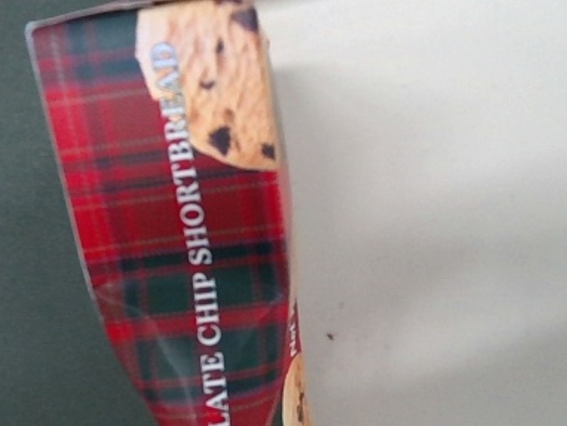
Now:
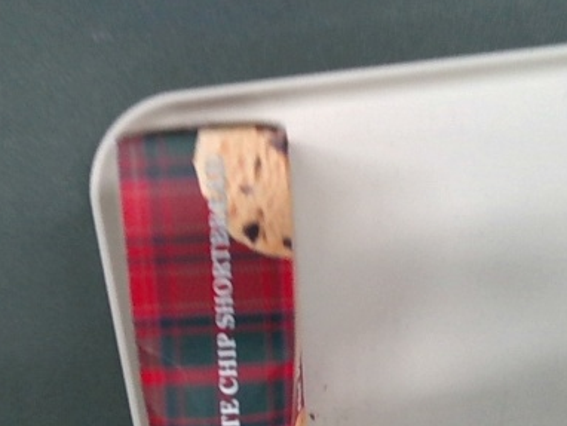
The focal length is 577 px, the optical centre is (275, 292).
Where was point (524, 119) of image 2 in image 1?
[529, 4]
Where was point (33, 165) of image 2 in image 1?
[18, 92]
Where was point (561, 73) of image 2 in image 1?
out of view
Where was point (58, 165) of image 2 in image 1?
hidden
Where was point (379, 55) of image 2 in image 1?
out of view
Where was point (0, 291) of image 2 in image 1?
out of view
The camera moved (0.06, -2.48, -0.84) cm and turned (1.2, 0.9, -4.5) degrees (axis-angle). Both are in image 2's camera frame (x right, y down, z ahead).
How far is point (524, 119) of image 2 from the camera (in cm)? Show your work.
Match in image 1: (529, 4)
Lens distortion: small
With the camera's turn undone = (529, 4) rotated by (-1.2, -0.9, 4.5) degrees = (537, 41)
Disparity in y = 41 - 119 = -78 px
Pixels from centre = 41 - 292 = -251 px
Depth = (focal length × move down - pixels from centre × move ahead) / disparity = (577 × (-2.48) - (-251) × (-0.84)) / (-78) = (-1430.96 - 210.84) / (-78) = -1641.8 / (-78) = 21.0 cm
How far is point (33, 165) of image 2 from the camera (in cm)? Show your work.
Match in image 1: (18, 92)
Lens distortion: small
With the camera's turn undone = (18, 92) rotated by (-1.2, -0.9, 4.5) degrees = (25, 84)
Disparity in y = 84 - 165 = -81 px
Pixels from centre = 84 - 292 = -208 px
Depth = (focal length × move down - pixels from centre × move ahead) / disparity = (577 × (-2.48) - (-208) × (-0.84)) / (-81) = (-1430.96 - 174.72) / (-81) = -1605.68 / (-81) = 19.8 cm
